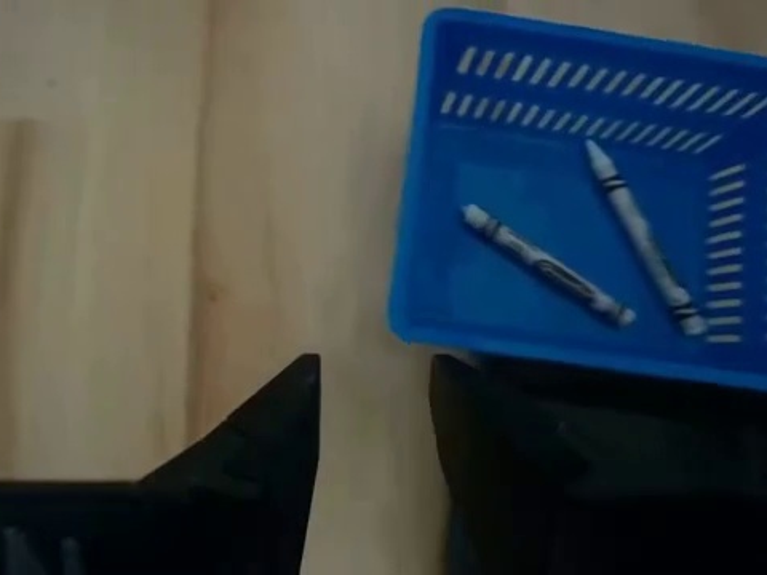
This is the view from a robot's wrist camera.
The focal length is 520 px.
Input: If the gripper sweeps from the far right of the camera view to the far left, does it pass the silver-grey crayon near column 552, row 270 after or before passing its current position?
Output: before
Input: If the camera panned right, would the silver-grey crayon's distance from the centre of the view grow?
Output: no
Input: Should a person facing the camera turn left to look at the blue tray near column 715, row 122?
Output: yes
